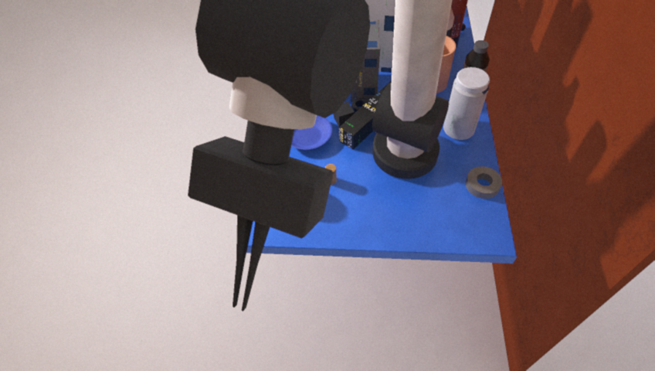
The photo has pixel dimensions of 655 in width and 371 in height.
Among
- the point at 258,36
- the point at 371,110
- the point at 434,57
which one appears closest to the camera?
the point at 258,36

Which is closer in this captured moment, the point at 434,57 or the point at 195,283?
the point at 434,57

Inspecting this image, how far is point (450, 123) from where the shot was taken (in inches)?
38.93

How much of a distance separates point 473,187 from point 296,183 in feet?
1.947

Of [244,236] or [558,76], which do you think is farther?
[558,76]

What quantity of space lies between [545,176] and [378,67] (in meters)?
0.573

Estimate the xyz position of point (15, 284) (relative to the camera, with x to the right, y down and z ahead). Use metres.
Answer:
(-1.166, 0.369, 1.725)

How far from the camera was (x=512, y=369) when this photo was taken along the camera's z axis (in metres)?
1.451

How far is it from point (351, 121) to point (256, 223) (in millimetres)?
575

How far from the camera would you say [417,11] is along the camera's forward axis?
25.76 inches

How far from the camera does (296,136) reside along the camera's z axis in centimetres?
103.6

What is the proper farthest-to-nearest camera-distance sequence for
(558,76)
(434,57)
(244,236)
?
(558,76)
(434,57)
(244,236)

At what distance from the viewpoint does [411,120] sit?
33.59 inches

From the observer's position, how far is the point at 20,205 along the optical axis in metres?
1.940

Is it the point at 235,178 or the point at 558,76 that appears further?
the point at 558,76

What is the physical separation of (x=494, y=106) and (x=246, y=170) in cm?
150.0

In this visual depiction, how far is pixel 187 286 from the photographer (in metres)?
1.694

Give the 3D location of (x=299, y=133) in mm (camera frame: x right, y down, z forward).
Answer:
(-64, -118, 1041)

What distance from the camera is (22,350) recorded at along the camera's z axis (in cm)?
157.7

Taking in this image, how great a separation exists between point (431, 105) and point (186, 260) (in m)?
1.247

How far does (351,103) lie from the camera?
3.501ft

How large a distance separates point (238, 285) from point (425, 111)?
0.501 m

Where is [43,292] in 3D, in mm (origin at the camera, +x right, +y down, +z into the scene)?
(-1047, 395, 1701)
